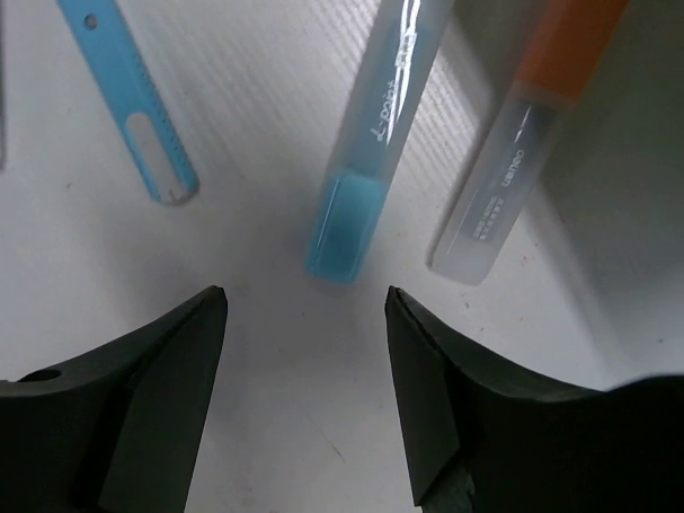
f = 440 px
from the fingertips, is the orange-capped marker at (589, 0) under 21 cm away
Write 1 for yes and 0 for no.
1
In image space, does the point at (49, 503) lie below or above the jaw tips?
below
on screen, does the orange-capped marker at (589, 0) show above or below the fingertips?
above
